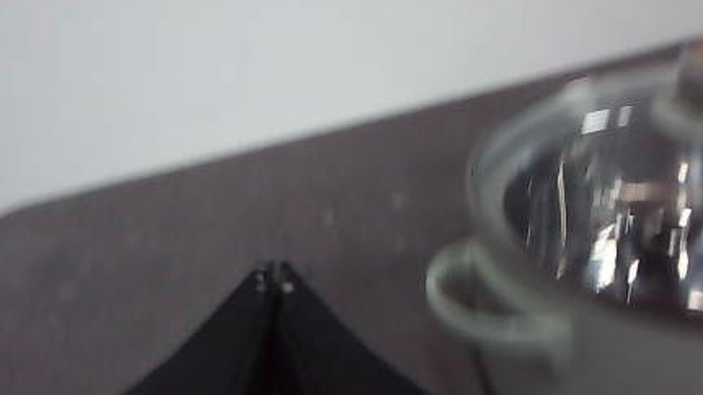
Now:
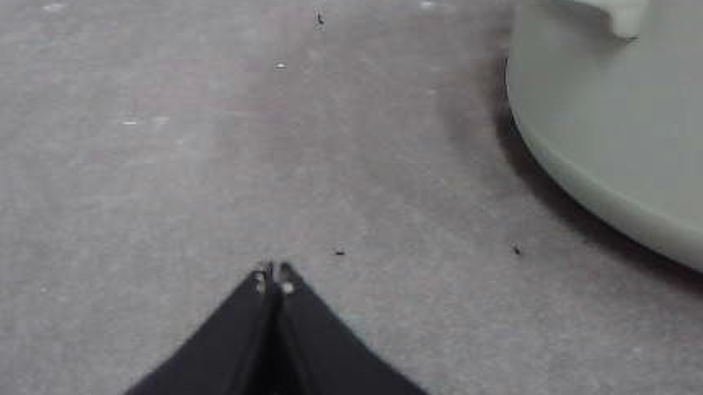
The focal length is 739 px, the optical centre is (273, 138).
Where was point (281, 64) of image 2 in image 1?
hidden
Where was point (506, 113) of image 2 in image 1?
[487, 369]
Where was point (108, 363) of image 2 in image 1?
out of view
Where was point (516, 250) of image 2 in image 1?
out of view
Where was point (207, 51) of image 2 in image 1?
hidden
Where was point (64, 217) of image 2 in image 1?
out of view
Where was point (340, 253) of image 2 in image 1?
out of view
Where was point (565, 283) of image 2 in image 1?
out of view
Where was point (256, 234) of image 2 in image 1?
out of view
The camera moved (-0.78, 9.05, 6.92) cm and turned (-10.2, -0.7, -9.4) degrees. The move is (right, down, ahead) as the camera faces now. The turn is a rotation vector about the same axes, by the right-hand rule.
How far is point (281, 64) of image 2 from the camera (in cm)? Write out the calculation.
Same point in image 1: hidden, so can't triangulate
Depth by eye ≈ 46.6 cm
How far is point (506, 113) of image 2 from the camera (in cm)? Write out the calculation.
Same point in image 1: (487, 369)
Lens distortion: small
With the camera's turn undone = (487, 369) rotated by (10.2, 0.7, 9.4) degrees = (459, 263)
Disparity in y = 263 - 113 = 150 px
Pixels from centre = 263 - 138 = 125 px
Depth = (focal length × move down - pixels from centre × move ahead) / disparity = (739 × 9.05 - 125 × 6.92) / 150 = (6687.95 - 865) / 150 = 5822.95 / 150 = 38.8 cm
